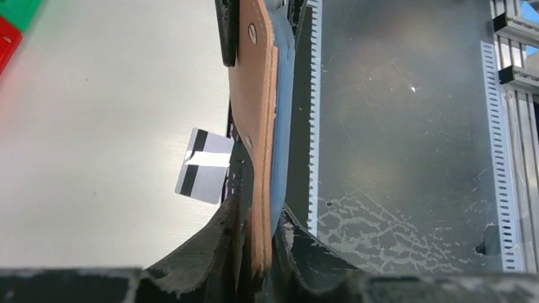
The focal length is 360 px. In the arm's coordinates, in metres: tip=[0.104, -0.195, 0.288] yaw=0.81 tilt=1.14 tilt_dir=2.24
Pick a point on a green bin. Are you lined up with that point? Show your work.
Green bin: at (15, 5)
Where the gripper would land if lowered vertically: (185, 231)
Offset right in the picture ≈ -0.188 m
Offset up in the picture ≈ 0.227 m
Picture right, in the arm's axes = (cos(yaw), sin(yaw)) = (cos(0.81), sin(0.81)) = (0.689, 0.724)
Picture up, in the arm's axes = (-sin(yaw), cos(yaw)) = (-0.724, 0.689)
Move = offset right × picture right + offset up × picture up = -0.188 × (0.689, 0.724) + 0.227 × (-0.724, 0.689) = (-0.294, 0.020) m
Goal = tip + move = (0.104, -0.195) + (-0.294, 0.020) = (-0.190, -0.175) m
Distance to move = √((-0.294)² + 0.020²) = 0.295 m
Lined up (within 0.02 m)? 0.295 ≥ 0.02, so no
